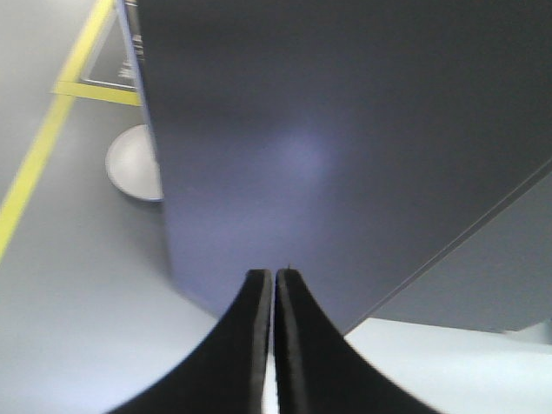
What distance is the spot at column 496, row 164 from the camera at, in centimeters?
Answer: 37.8 cm
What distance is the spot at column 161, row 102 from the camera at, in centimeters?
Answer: 48.1 cm
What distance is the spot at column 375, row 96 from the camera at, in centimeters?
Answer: 35.9 cm
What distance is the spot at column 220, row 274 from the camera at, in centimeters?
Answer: 87.5 cm
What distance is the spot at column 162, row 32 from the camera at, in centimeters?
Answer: 39.8 cm
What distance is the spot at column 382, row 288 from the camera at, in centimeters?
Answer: 64.4 cm
